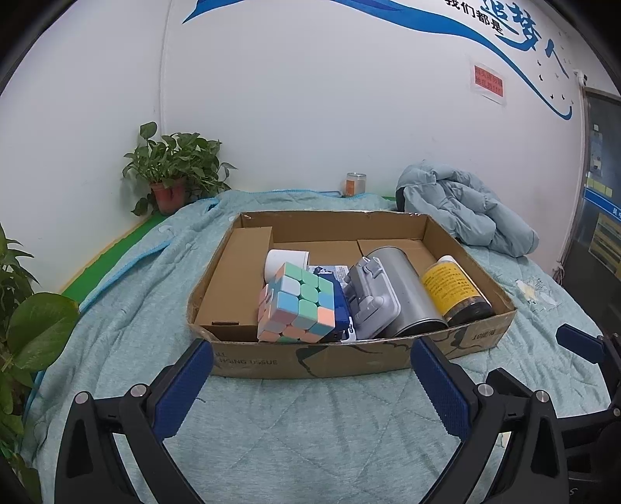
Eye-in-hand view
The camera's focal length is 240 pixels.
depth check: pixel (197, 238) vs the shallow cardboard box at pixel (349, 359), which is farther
That's pixel (197, 238).
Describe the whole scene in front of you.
A shallow cardboard box holding a puzzle cube, a grey case, a metallic cylinder, a container with a yellow label and other items sits on a pale blue-green quilted cloth. Behind it are a potted plant, a small clear jar and a bundle of light-blue fabric. The white wall beyond has a blue wave design and Chinese writing, and black gripper parts with blue pads reach in from the bottom.
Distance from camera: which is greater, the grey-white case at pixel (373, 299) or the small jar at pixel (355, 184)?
I'd go with the small jar.
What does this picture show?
It shows an open cardboard box of assorted items on a pale blue-green quilted cloth, with robot gripper parts in the foreground and a potted plant by a white wall behind.
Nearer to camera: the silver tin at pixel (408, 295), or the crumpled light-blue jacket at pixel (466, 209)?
The silver tin is in front.
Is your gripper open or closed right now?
It looks open.
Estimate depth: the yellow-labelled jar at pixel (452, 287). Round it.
The depth is 0.27 metres.
